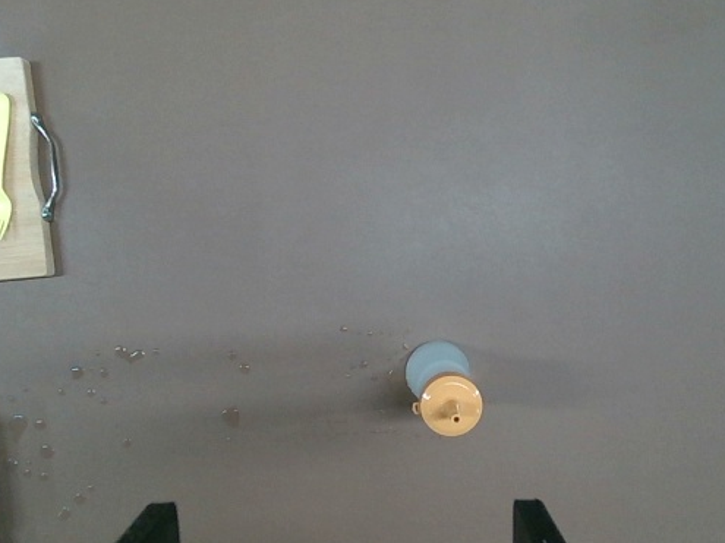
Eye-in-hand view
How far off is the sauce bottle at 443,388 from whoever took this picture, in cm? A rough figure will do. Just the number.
47
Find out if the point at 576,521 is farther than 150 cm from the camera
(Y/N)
N
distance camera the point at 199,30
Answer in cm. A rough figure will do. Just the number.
65
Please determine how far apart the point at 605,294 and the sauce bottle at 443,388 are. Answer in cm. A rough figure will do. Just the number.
26
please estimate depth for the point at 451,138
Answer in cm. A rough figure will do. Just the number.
63
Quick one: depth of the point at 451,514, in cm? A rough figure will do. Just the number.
63
